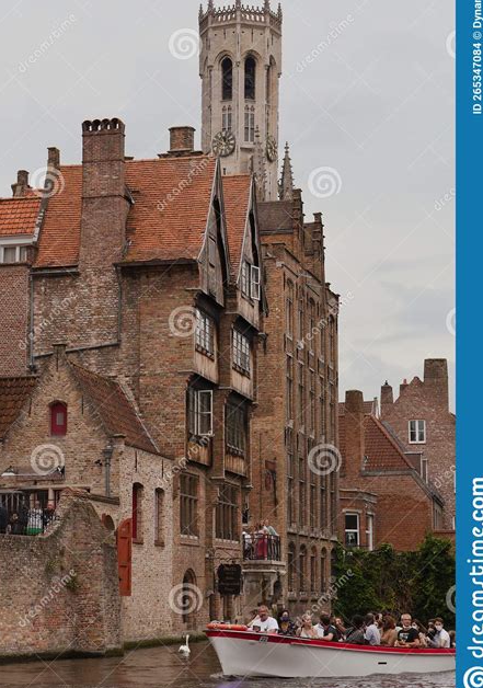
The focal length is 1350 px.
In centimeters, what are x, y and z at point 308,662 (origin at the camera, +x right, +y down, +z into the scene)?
(152, 723, 3080)

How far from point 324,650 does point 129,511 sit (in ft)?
34.6

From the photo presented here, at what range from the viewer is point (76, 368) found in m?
39.4

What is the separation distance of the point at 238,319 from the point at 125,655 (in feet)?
53.7

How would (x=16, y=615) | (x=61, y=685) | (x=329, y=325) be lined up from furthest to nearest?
(x=329, y=325)
(x=16, y=615)
(x=61, y=685)

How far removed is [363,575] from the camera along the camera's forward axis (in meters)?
66.4

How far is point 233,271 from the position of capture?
1948 inches

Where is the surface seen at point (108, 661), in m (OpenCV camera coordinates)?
(-3.29, 7.87, 33.61)

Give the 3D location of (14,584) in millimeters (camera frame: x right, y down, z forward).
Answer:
(-5339, 5662, 31884)

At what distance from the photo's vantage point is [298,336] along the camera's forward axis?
65882 millimetres

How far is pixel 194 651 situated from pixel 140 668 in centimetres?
980

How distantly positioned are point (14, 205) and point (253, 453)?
61.1 ft

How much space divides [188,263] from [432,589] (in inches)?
1012

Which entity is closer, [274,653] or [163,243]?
[274,653]

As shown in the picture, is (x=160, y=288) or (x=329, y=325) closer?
(x=160, y=288)

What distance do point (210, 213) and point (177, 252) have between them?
2.86 meters

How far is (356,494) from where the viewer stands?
246ft

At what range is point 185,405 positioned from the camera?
1762 inches

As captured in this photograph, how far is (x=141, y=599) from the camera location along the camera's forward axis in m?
40.8

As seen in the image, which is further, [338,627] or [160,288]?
[160,288]

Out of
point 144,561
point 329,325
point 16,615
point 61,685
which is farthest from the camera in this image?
point 329,325

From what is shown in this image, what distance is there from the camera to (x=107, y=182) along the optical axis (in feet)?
151

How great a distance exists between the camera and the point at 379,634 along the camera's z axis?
3412cm
